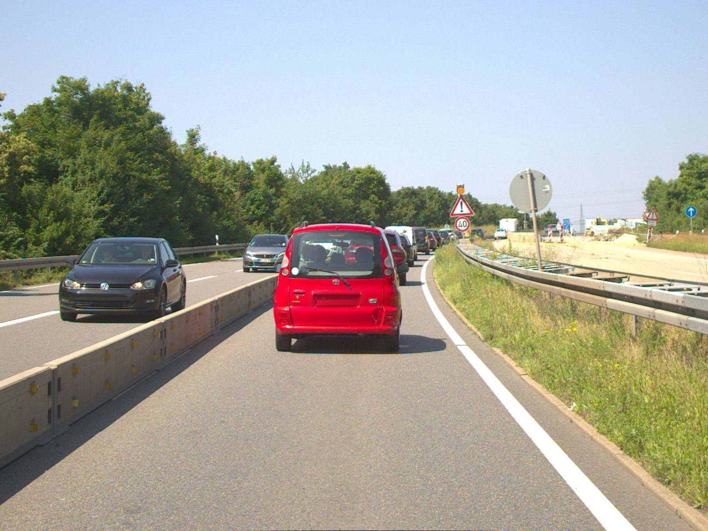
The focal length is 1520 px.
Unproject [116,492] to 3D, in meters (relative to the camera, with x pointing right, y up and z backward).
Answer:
(-1.41, -1.34, -9.01)

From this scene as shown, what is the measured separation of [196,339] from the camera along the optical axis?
19136 mm

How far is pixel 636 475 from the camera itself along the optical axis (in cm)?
957

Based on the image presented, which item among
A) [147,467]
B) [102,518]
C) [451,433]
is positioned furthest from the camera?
[451,433]

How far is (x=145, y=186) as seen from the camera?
231ft

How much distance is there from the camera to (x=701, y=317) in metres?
13.1

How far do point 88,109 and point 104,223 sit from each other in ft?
38.4

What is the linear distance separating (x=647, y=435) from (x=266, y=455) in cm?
263

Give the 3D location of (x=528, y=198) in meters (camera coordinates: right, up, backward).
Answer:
(3.04, 1.16, -26.38)

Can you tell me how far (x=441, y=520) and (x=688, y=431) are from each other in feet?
9.97

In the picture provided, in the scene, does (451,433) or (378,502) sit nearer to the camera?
(378,502)

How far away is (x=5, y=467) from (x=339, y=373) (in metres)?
7.46

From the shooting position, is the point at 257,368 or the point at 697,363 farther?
the point at 257,368

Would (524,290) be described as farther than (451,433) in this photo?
Yes

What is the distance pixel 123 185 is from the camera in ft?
223

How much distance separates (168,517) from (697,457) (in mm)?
3387

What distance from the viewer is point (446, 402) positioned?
45.5ft

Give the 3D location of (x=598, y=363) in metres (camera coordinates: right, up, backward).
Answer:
(2.42, -0.96, -14.95)

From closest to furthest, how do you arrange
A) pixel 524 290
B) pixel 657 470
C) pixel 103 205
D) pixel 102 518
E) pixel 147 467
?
1. pixel 102 518
2. pixel 657 470
3. pixel 147 467
4. pixel 524 290
5. pixel 103 205

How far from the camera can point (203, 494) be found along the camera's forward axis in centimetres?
896

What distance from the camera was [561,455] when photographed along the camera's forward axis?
34.6 ft

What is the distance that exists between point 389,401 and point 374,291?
4905 mm

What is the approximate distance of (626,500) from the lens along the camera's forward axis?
345 inches
